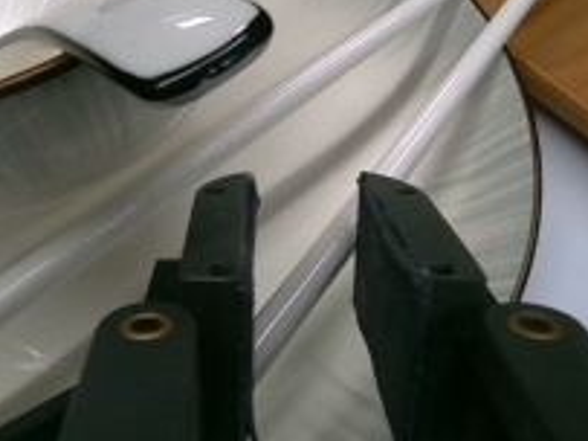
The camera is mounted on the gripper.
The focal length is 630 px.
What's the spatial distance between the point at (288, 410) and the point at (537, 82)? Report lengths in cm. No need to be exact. approx. 10 centimeters
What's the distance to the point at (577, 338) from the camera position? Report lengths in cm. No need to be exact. approx. 7 centimeters
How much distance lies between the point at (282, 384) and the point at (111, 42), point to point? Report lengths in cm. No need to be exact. approx. 8 centimeters
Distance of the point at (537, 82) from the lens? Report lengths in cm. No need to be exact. approx. 16 centimeters
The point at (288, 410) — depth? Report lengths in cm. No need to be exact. approx. 12 centimeters
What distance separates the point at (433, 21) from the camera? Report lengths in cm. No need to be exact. approx. 16 centimeters
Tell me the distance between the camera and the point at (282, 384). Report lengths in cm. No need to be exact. approx. 13 centimeters
